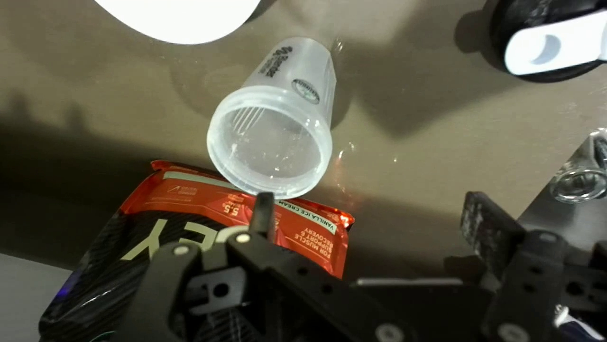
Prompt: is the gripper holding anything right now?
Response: No, the jaws are open with nothing gripped between them.

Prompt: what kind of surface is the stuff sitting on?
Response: a plain grey-brown flat surface

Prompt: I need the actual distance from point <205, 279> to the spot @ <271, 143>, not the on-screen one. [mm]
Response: 197 millimetres

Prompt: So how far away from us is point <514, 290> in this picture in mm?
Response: 85 millimetres

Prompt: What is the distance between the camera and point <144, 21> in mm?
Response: 271 millimetres

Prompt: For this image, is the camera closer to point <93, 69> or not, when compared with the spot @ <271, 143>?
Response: No

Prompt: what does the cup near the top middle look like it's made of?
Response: translucent plastic

